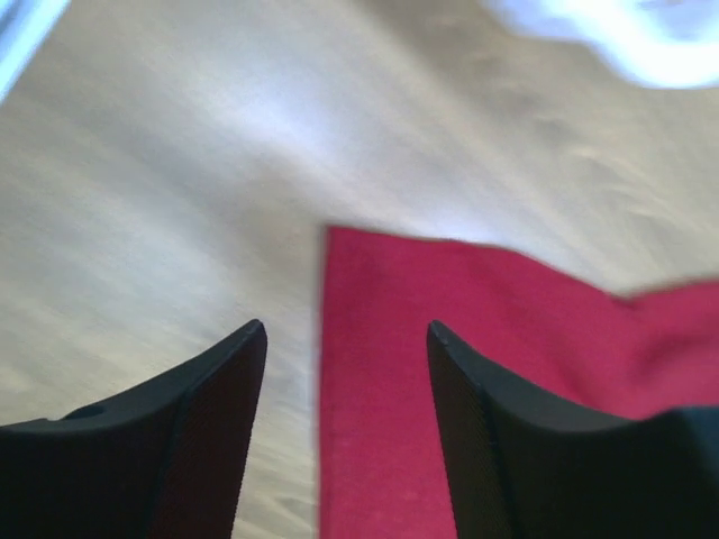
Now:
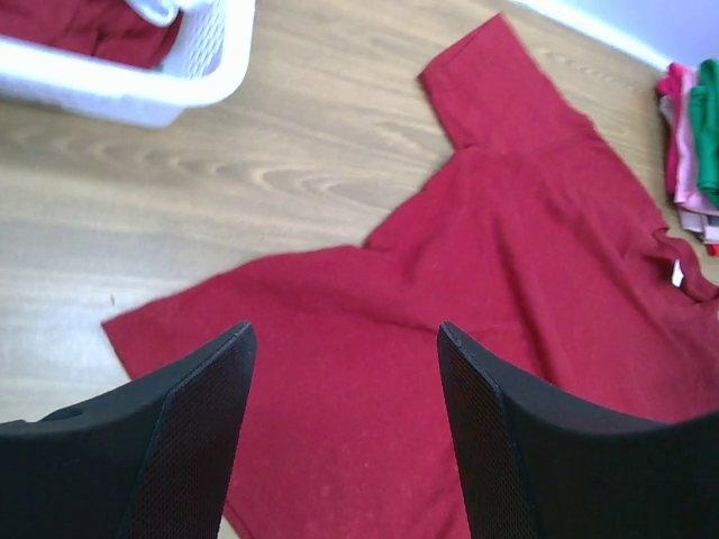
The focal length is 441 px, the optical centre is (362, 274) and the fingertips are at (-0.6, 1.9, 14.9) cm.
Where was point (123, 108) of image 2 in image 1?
out of view
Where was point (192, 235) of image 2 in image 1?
[461, 183]
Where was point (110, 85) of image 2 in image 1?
out of view
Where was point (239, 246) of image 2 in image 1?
[497, 223]
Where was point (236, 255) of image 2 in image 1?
[488, 232]
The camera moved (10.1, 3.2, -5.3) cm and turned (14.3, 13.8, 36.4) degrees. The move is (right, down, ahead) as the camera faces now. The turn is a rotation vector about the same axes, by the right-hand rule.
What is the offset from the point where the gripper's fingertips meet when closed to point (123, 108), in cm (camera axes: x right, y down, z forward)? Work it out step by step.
Same point in image 1: out of view, so can't triangulate
Estimated depth ≈ 28.8 cm
Right of the camera ≈ -15.8 cm
Down from the camera ≈ -11.0 cm
From the fingertips = (right, down, depth) − fingertips = (-15.8, -11.0, 28.8) − (-0.6, 1.9, 14.9) = (-15.2, -12.9, 13.9) cm
Between the fingers? no
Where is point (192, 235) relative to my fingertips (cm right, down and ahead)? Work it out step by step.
Same point in image 1: (461, 183)
Lens distortion: small
With the camera's turn undone = (461, 183) rotated by (-14.3, -13.8, -36.4) degrees = (322, 281)
Disparity in x = 322 − 192 = 130 px
Pixels from centre = 322 − 362 = -40 px
Depth = (focal length × move right − pixels from centre × move ahead) / disparity = (441 × 10.1 − (-40) × (-5.3)) / 130 = (4454.1 − 212) / 130 = 4242.1 / 130 = 32.6 cm
Right of the camera = (x − centre x) × depth / focal length = (192 − 362) × 32.6 / 441 = -12.6 cm
Down from the camera = (y − centre y) × depth / focal length = (235 − 274) × 32.6 / 441 = -2.9 cm
From the fingertips = (right, down, depth) − fingertips = (-12.6, -2.9, 32.6) − (-0.6, 1.9, 14.9) = (-12.0, -4.8, 17.7) cm
Between the fingers? no
